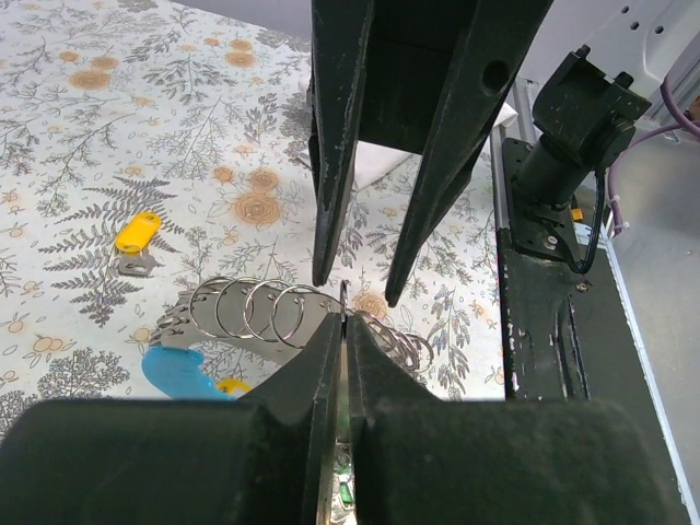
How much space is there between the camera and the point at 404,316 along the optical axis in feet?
1.143

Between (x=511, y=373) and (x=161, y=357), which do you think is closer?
(x=161, y=357)

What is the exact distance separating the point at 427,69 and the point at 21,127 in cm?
43.5

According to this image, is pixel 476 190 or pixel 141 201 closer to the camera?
pixel 141 201

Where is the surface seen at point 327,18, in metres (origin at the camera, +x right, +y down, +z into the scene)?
(-0.008, -0.075, 0.127)

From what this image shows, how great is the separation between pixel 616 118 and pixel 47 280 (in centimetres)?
47.3

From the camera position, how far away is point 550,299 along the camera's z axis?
1.275 feet

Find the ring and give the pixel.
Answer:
(345, 298)

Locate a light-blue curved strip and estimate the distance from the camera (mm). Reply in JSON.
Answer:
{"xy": [175, 374], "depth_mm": 279}

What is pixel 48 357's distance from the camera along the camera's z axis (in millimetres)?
272

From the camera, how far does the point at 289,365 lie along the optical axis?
0.320 feet

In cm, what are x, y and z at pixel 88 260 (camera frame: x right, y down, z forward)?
(-20.2, -0.5, 32.2)

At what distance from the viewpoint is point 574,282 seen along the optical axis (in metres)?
0.407

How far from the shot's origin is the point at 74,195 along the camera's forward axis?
0.359 metres

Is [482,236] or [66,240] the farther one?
[482,236]

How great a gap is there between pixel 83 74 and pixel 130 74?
0.047 meters

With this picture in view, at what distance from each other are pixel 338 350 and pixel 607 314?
36.3cm

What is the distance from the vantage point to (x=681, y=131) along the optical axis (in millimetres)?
678

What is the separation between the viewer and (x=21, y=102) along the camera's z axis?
0.419 m
